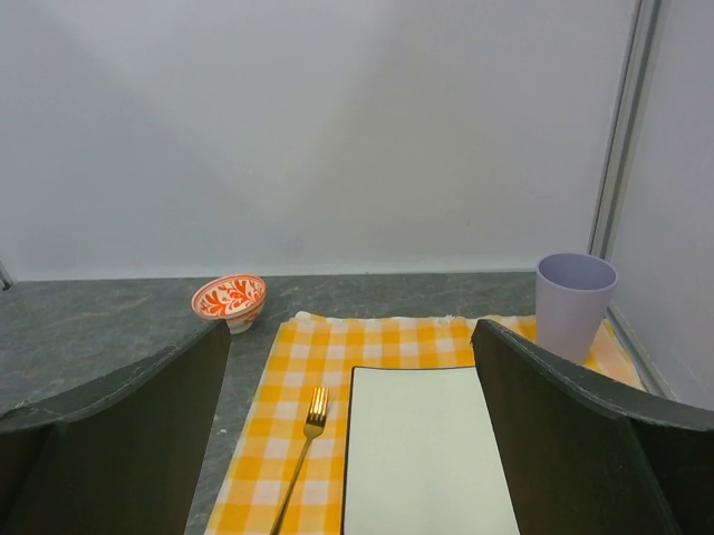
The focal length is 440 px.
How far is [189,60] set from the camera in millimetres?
667

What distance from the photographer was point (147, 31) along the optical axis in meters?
0.652

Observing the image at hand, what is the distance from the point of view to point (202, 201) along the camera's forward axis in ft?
2.576

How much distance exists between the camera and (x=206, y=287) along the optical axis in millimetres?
691

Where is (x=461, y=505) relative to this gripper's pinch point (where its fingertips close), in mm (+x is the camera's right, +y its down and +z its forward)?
(98, 195, 244)

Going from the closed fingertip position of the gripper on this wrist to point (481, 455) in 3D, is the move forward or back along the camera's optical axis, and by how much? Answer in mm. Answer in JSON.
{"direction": "forward", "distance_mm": 285}

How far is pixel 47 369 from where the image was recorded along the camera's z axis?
2.118 ft

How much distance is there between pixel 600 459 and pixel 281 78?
69.2 centimetres

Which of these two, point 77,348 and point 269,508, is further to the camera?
point 77,348

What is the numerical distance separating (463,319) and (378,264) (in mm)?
219

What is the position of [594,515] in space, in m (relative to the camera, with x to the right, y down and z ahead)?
(0.042, 0.044, 0.076)

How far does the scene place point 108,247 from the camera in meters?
0.859

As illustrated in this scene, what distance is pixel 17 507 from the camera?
0.060m

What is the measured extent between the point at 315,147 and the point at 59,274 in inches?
24.60

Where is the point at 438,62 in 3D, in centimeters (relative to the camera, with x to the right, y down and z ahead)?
(12.2, -30.0, 63.1)

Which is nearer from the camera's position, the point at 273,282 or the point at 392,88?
the point at 392,88

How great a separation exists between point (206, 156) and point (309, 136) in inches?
7.27

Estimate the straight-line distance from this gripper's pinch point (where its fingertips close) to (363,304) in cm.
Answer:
55.9

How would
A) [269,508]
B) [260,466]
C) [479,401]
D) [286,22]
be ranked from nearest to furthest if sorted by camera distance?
1. [269,508]
2. [260,466]
3. [479,401]
4. [286,22]

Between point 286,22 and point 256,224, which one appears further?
point 256,224

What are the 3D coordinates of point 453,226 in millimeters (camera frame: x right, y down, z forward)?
(170, -72, 756)

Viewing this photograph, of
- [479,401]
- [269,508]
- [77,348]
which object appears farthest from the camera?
[77,348]

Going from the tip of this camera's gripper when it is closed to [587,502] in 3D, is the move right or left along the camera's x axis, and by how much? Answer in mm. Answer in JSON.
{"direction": "right", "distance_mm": 44}

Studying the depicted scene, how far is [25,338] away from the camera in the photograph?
2.364ft

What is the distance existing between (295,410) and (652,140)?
23.13 inches

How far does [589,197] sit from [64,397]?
2.532 feet

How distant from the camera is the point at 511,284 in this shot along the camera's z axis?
71.2 cm
